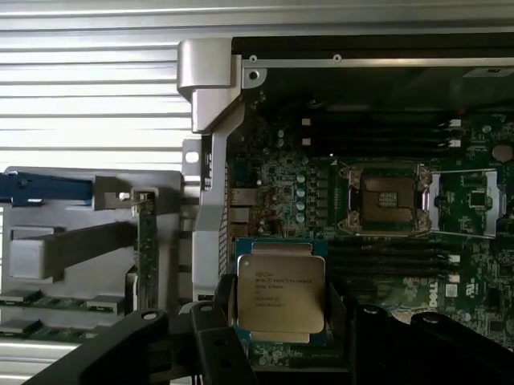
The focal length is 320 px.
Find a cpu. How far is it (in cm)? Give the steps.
Position in the image: (280, 289)
Edge pixels: (280, 239), (280, 341)
Span in pixels = 341 - 239 = 102 px
Physical span ≈ 4.4 cm
Depth = focal length * physical span / span in pixels = 320 * 4.4 / 102 = 13.8 cm
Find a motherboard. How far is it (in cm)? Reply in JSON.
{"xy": [430, 285], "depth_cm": 33.1}
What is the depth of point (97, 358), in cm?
7.4
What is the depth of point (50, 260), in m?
0.23
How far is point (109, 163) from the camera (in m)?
0.37
